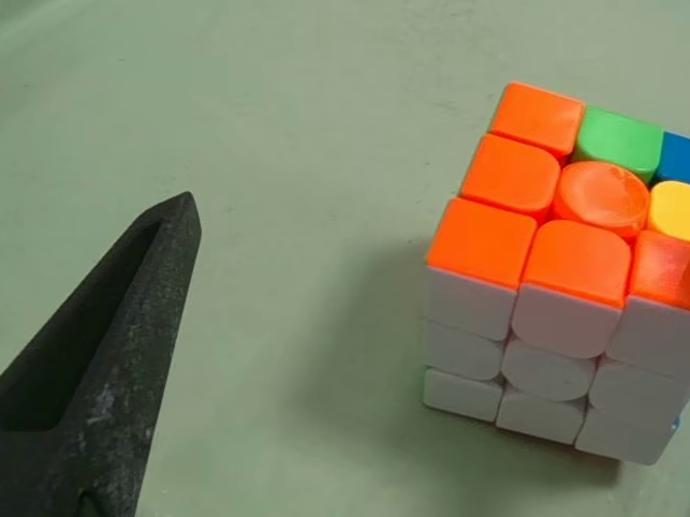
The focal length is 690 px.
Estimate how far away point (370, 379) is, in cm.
17.5
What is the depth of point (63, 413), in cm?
7.6
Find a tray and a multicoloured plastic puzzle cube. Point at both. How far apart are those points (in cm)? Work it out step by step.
Tray: pixel (258, 52), depth ≈ 24.2 cm
Multicoloured plastic puzzle cube: pixel (577, 311), depth ≈ 12.5 cm
Gap across the image ≈ 11.2 cm
Depth gap = 24.2 - 12.5 = 11.7 cm
Straight-line distance = sqrt(gap across the image^2 + depth gap^2) = sqrt(11.2^2 + 11.7^2) = 16.2 cm
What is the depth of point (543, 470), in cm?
16.6
